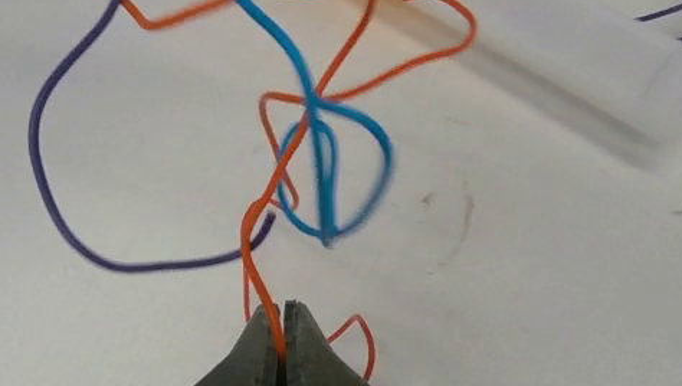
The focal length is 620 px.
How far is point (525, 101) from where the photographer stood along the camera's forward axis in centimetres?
25.8

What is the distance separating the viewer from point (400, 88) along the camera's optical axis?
27.3 cm

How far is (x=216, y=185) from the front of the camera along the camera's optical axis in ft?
0.884

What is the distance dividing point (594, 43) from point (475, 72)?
5.7cm

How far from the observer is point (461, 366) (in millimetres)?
216

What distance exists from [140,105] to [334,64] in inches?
3.83

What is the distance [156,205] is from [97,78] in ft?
0.291

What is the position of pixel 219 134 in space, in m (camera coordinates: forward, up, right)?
(0.282, 0.027, -0.057)

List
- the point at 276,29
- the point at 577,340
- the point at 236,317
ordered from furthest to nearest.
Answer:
the point at 276,29 > the point at 236,317 > the point at 577,340

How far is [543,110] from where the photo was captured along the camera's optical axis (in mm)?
255

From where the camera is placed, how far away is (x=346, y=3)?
0.301 meters

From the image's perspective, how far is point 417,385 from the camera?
0.216 meters

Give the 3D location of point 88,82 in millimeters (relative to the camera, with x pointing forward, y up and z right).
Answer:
(314, 57, -132)

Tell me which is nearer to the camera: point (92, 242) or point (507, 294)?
point (507, 294)

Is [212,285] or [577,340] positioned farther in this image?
[212,285]

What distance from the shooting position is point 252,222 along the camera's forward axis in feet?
0.828

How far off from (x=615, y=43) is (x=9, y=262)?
0.264 meters

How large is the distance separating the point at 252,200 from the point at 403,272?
7.2cm

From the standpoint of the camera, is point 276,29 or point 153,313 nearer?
point 153,313

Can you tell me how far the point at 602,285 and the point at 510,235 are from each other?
3.5cm

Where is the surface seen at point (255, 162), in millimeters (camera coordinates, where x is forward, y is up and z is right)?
(271, 14, -39)

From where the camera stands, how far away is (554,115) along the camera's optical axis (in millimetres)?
253

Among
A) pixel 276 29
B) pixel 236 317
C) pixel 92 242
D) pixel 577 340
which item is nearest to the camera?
pixel 577 340
